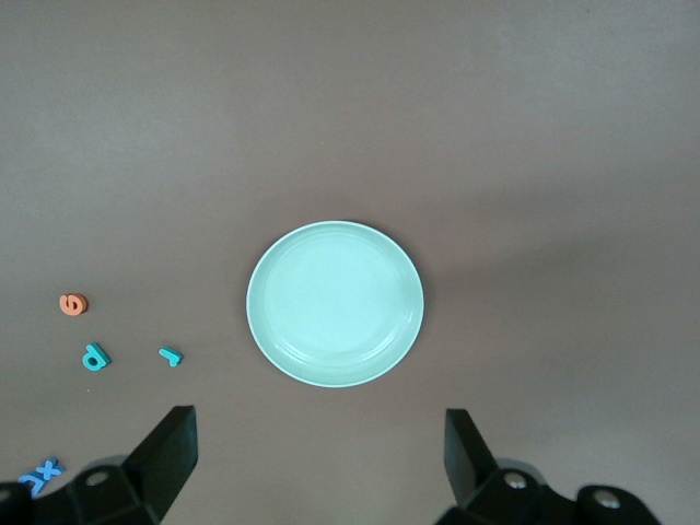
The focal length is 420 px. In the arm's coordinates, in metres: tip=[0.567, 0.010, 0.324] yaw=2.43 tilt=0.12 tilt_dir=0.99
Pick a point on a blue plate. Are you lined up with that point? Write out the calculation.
Blue plate: pixel (334, 305)
Spot straight below the gripper: (335, 250)
Error right in the image ≈ -0.003 m
Error up in the image ≈ -0.066 m
Image right, in the arm's axes = (cos(yaw), sin(yaw)) = (cos(2.43), sin(2.43)) = (-0.757, 0.653)
Image up, in the arm's axes = (-sin(yaw), cos(yaw)) = (-0.653, -0.757)
Move = error right × image right + error up × image up = -0.003 × (-0.757, 0.653) + (-0.066) × (-0.653, -0.757) = (0.045, 0.048) m
Goal = tip + move = (0.567, 0.010) + (0.045, 0.048) = (0.612, 0.058) m
Distance to move = √(0.045² + 0.048²) = 0.066 m
Lined up (within 0.02 m)? 0.066 ≥ 0.02, so no
